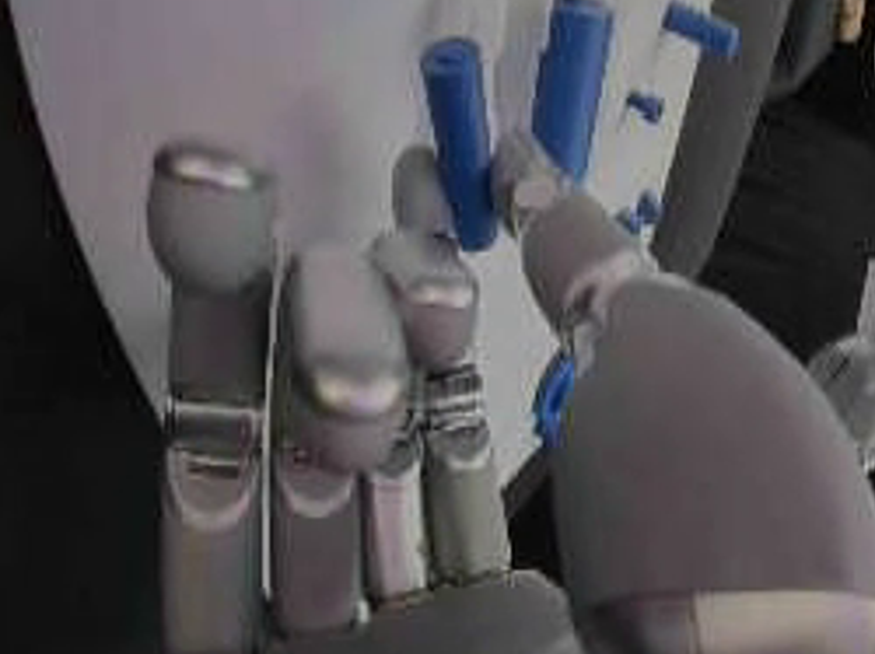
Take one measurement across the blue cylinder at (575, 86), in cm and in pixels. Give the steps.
True span ≈ 2.3 cm
Edge pixels: (537, 79), (599, 91)
Span in pixels = √((599 − 537)² + (91 − 79)²) = 63 px
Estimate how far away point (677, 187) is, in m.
0.444
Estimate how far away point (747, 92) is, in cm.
53.0
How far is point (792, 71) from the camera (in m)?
1.189
